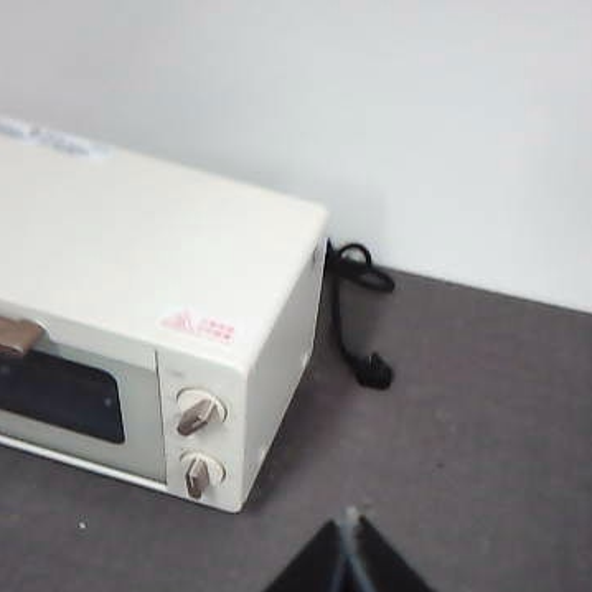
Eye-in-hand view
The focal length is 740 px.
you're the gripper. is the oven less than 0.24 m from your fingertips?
no

